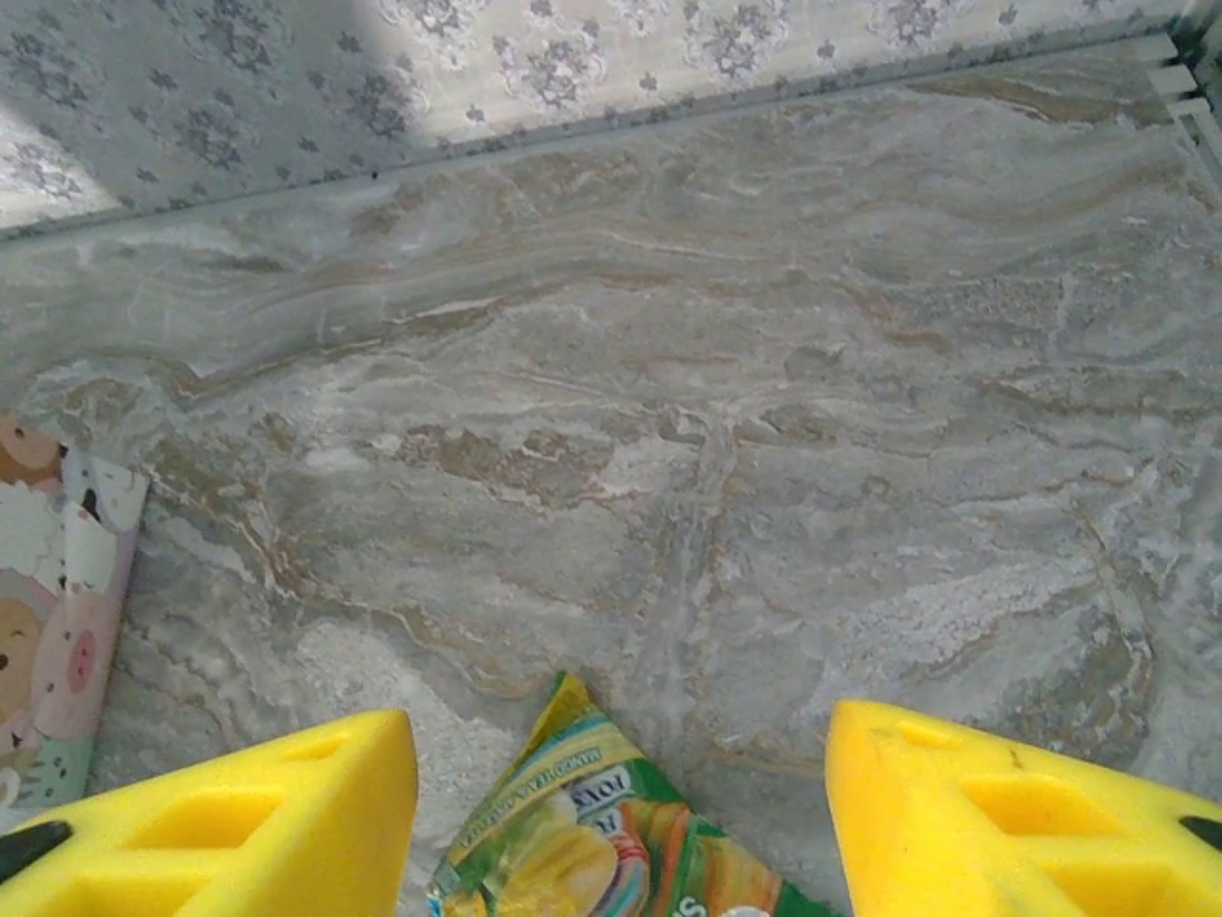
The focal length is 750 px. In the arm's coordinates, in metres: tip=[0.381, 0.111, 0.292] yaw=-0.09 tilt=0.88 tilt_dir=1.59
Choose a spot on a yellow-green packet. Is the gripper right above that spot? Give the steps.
Yellow-green packet: at (594, 862)
Where the gripper would land: (703, 784)
Error right in the picture ≈ -0.044 m
Error up in the picture ≈ -0.029 m
Picture right, in the arm's axes = (cos(yaw), sin(yaw)) = (cos(-0.09), sin(-0.09)) = (0.996, -0.090)
Picture up, in the arm's axes = (-sin(yaw), cos(yaw)) = (0.090, 0.996)
Move = error right * picture right + error up * picture up = -0.044 * (0.996, -0.090) + (-0.029) * (0.090, 0.996) = (-0.046, -0.025) m
Goal = tip + move = (0.381, 0.111) + (-0.046, -0.025) = (0.335, 0.086) m
Length of the move = sqrt((-0.046)^2 + (-0.025)^2) = 0.052 m
Lined up (within 0.02 m)? 0.052 >= 0.02, so no
